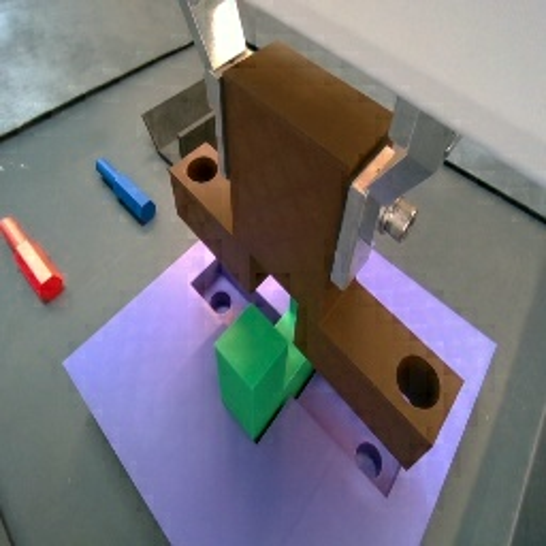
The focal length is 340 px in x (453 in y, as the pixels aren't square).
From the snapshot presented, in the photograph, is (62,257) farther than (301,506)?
Yes

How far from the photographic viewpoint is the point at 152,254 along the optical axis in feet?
1.186

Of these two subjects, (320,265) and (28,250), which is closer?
(320,265)

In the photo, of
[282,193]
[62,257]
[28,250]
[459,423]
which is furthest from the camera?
[62,257]

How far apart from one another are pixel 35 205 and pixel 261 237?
35.8 centimetres

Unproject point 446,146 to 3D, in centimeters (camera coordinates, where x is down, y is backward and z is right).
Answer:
(-2.6, -8.8, 4.8)

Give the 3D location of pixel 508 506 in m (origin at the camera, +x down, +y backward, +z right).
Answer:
(0.130, -0.248, 0.181)

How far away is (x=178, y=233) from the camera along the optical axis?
14.89 inches

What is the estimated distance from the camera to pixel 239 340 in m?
0.188

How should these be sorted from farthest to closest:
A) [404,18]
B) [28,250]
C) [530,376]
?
[28,250] → [530,376] → [404,18]

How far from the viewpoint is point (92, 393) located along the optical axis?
0.226 m

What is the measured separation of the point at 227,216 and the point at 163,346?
0.096m

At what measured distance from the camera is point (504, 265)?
0.366 m

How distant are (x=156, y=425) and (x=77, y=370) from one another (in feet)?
0.222

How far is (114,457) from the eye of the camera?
258 mm

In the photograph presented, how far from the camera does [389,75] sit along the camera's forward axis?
6.9 cm

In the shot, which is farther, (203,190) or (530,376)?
(530,376)

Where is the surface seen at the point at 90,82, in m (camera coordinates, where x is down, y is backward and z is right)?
(-0.226, -0.515, -0.274)

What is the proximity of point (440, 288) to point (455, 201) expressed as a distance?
120mm

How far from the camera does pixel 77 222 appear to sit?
382 millimetres

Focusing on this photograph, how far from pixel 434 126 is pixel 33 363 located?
1.109 ft

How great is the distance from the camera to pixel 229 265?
8.32 inches

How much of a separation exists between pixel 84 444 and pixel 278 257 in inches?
8.22
